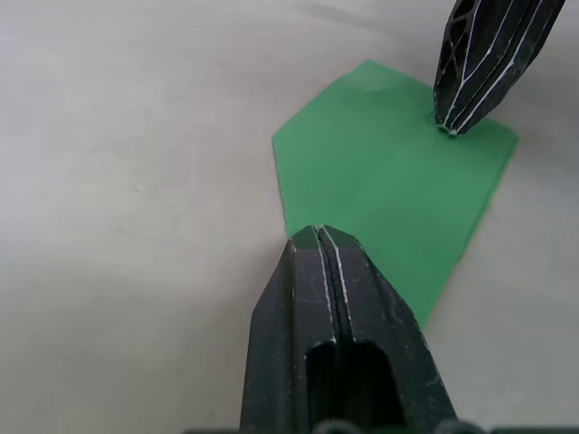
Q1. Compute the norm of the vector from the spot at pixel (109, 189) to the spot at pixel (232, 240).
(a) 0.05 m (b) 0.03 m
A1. a

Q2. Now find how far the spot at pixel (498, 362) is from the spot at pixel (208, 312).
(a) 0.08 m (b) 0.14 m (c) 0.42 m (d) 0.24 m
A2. a

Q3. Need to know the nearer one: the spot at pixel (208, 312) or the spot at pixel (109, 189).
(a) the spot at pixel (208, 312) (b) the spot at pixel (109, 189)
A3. a

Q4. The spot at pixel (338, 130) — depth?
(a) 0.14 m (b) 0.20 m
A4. a

